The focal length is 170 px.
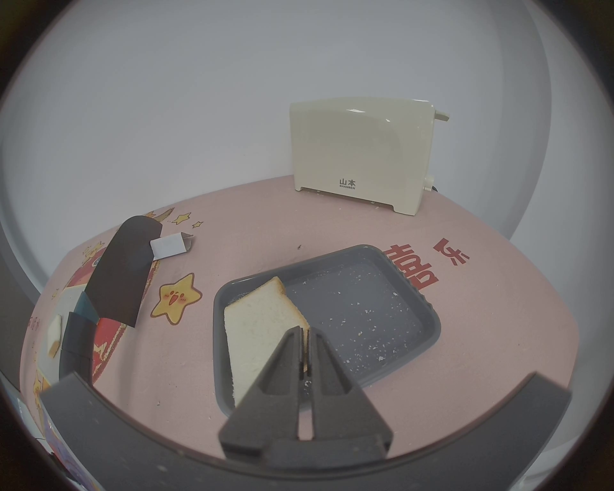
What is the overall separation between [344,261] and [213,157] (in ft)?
1.20

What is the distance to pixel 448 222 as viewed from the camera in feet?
0.68

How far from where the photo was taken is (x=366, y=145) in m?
0.20

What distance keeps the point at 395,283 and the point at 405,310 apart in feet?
0.08

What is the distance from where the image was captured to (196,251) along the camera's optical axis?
0.19 meters

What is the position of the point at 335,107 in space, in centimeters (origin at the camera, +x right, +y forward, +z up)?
(4.1, 18.5, 18.8)

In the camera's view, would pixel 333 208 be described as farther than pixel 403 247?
Yes

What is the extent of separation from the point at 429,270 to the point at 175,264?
0.29 metres

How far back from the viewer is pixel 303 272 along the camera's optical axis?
148mm

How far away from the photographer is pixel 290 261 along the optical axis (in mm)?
169

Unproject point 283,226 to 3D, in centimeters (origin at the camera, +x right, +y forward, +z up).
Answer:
(-3.0, 22.0, 2.6)

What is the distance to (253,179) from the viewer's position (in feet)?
1.24

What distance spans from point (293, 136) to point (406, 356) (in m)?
0.31

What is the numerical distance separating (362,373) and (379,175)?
22.7 centimetres

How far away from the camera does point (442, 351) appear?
87 millimetres

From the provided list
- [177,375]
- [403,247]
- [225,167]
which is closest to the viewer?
[177,375]

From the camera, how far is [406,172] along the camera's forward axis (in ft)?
0.62

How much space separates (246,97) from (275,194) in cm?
22.6

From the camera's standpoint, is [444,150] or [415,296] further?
[444,150]

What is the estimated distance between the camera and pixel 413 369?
83mm

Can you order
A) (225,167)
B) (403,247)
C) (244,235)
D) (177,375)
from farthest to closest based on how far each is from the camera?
(225,167)
(244,235)
(403,247)
(177,375)

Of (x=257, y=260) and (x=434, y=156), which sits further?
(x=434, y=156)

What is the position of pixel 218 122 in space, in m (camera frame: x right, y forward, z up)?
(-0.186, 0.279, 0.262)
